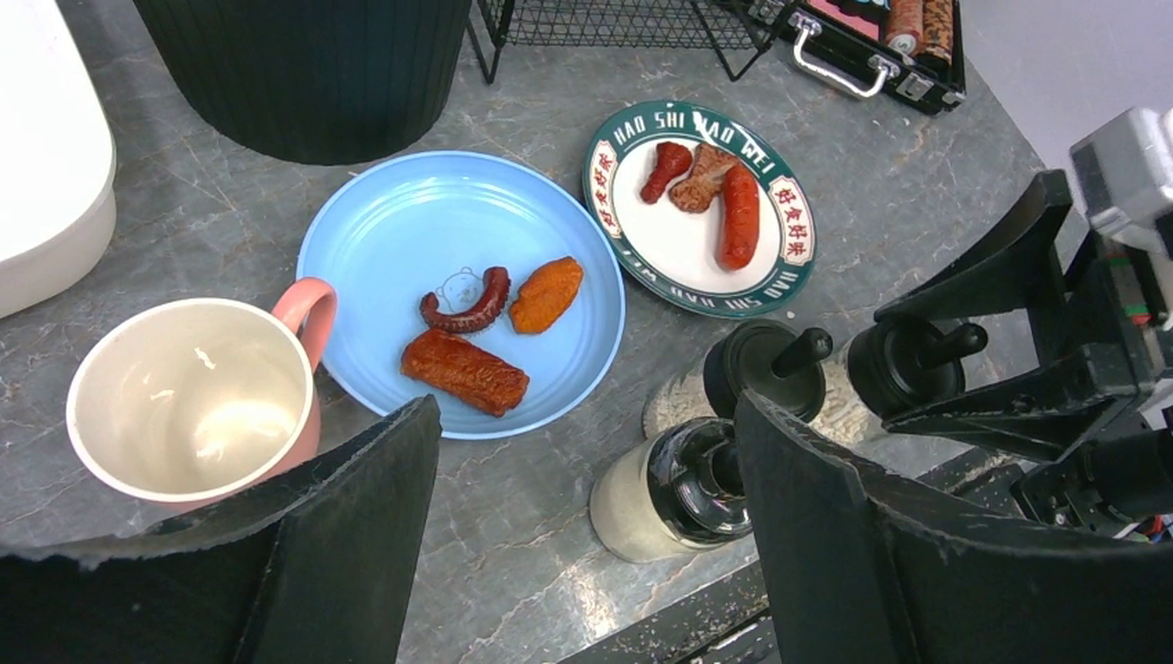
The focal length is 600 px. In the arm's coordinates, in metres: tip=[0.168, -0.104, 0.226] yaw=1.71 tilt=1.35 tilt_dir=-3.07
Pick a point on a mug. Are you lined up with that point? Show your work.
Mug: pixel (194, 401)
Where the gripper would land if lowered straight down: (476, 531)
Error right in the image ≈ -0.143 m
Error up in the image ≈ 0.046 m
Image right, in the arm's axes = (cos(yaw), sin(yaw)) = (cos(1.71), sin(1.71)) = (-0.139, 0.990)
Image up, in the arm's axes = (-sin(yaw), cos(yaw)) = (-0.990, -0.139)
Move = error right × image right + error up × image up = -0.143 × (-0.139, 0.990) + 0.046 × (-0.990, -0.139) = (-0.026, -0.148) m
Target = tip + move = (0.168, -0.104) + (-0.026, -0.148) = (0.142, -0.252) m
Distance to move = √((-0.026)² + (-0.148)²) = 0.150 m
Lined up (within 0.02 m)? 0.150 ≥ 0.02, so no
